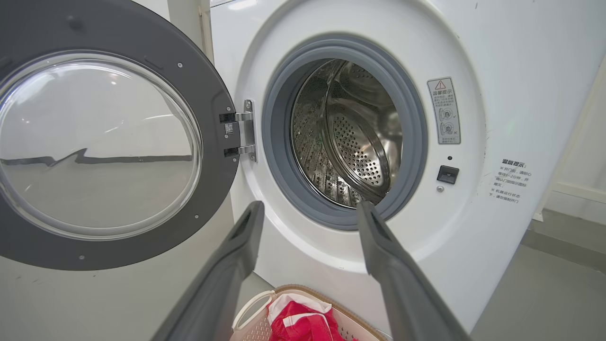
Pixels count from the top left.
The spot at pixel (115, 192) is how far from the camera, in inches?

16.1 inches.

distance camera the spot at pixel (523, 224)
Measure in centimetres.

25.6 centimetres.

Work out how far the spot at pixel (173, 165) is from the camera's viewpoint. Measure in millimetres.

447 millimetres.

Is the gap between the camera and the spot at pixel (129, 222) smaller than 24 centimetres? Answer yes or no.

No.

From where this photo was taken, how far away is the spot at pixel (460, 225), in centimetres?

29.7 centimetres.

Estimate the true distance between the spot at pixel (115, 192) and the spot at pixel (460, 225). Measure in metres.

0.558 metres.

